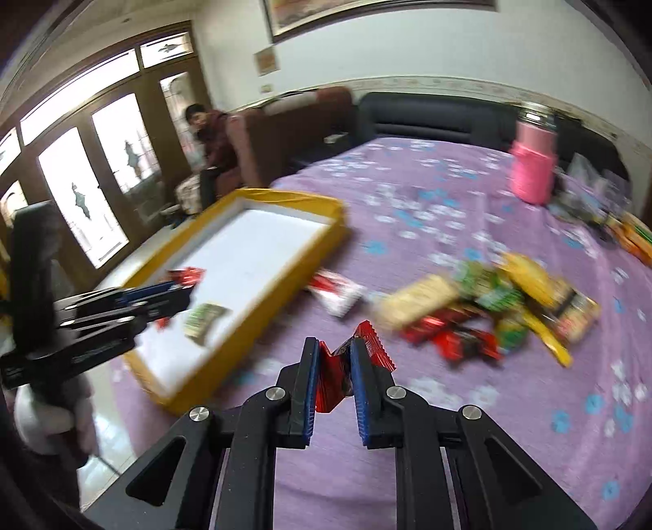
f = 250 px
Operator: Taking depth into account, what's the distance between the red-and-white packet at (338, 292) and the box at (321, 244), in centimeters? Return JSON.
Robot: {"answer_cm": 7.1}
Operator: Taking depth into account, what's the distance between the point at (414, 127) and the point at (304, 227), in centimeters? Return JSON.
Robot: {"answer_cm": 133.6}
Operator: Taking depth into account, what's the distance between the point at (337, 393) and the pink bottle at (531, 167), in centimeters? Return JSON.
Robot: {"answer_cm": 44.8}
Operator: Taking depth into account, what's the distance between the point at (124, 268) and the point at (357, 449), in centimeters? Return JSON.
Robot: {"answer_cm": 296.7}
Operator: Taking depth into account, what's the distance between the point at (235, 365) and the point at (404, 83), in centimeters? Return JSON.
Robot: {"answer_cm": 187.2}
Operator: How far does the box at (321, 244) lie from the point of view of this shot, in centimeters? Return JSON.
Robot: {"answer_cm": 28.8}
Operator: Now determine: the pink bottle at (531, 167) or the red-and-white packet at (338, 292), which is farther from the camera? Return JSON.
Robot: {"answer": "pink bottle"}
Operator: Which of the point at (337, 393) or the point at (124, 268) is the shorter distance from the camera? Return JSON.
Robot: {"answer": "point at (337, 393)"}
